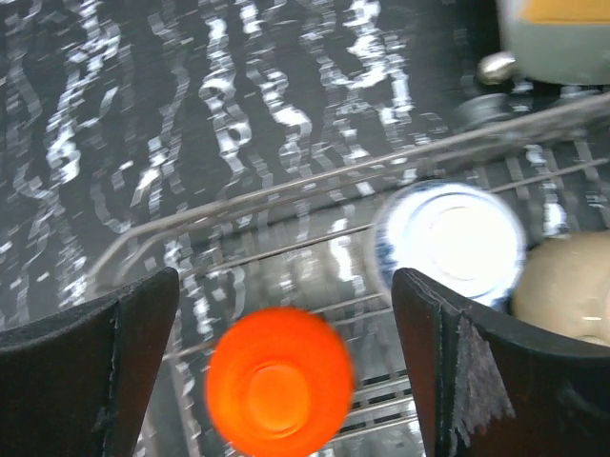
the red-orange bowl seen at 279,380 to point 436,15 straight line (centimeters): 33.7
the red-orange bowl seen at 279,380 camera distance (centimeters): 23.9
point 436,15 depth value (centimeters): 33.8
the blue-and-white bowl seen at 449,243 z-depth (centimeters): 24.7
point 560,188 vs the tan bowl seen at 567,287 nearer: tan bowl seen at 567,287
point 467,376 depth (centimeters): 8.5
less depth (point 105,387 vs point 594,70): point 105,387
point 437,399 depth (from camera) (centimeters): 10.3
